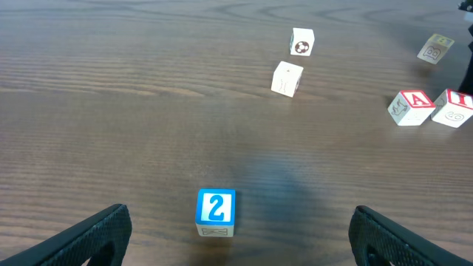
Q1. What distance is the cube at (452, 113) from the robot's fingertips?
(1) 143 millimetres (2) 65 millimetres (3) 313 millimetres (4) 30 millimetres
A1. (3) 313 millimetres

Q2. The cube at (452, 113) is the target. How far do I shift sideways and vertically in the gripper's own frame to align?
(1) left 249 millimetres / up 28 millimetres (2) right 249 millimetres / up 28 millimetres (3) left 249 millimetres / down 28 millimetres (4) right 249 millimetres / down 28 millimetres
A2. (4) right 249 millimetres / down 28 millimetres

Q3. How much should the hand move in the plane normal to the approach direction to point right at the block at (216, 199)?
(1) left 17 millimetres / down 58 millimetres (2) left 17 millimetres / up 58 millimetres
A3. (1) left 17 millimetres / down 58 millimetres

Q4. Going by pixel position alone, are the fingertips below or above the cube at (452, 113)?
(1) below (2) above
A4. (1) below

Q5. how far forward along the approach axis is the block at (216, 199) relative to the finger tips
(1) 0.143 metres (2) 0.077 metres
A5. (2) 0.077 metres

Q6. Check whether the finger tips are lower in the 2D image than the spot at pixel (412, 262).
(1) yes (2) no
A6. (2) no

